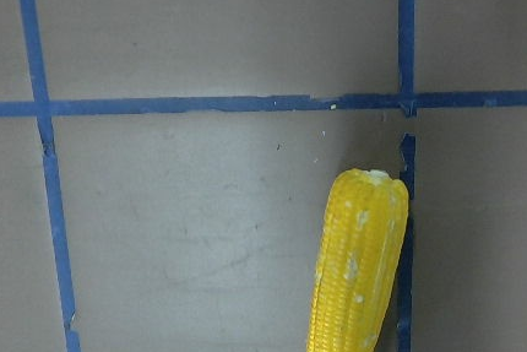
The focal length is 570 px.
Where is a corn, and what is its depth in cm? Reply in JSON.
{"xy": [364, 223], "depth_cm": 33.6}
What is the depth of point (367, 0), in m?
0.351
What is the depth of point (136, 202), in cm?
39.0
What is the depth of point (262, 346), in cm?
41.6
